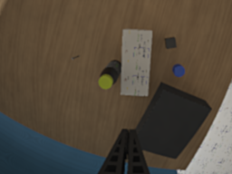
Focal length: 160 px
[request] Estimate, in the real 3D scene, the distance from the surface at (x=61, y=58) to the cylinder at pixel (x=179, y=70).
[reply] The 3D distance between the surface at (x=61, y=58) and the cylinder at pixel (x=179, y=70) comes to 35.6 cm.
[request] In the actual world, the box at pixel (x=136, y=62) is how far from the block at pixel (x=170, y=42)?
[reply] The vector from the box at pixel (x=136, y=62) to the block at pixel (x=170, y=42) has a length of 11.3 cm.
[request] I'd like to know how much farther the surface at (x=61, y=58) is than the bottle at pixel (x=110, y=74) from where the camera is.
[reply] How much farther the surface at (x=61, y=58) is than the bottle at pixel (x=110, y=74) from the camera: 13.0 cm.
[request] So which is further, the cylinder at pixel (x=179, y=70) or the surface at (x=64, y=129)?
[reply] Checking the cylinder at pixel (x=179, y=70) against the surface at (x=64, y=129), the farther from the camera turns out to be the surface at (x=64, y=129).
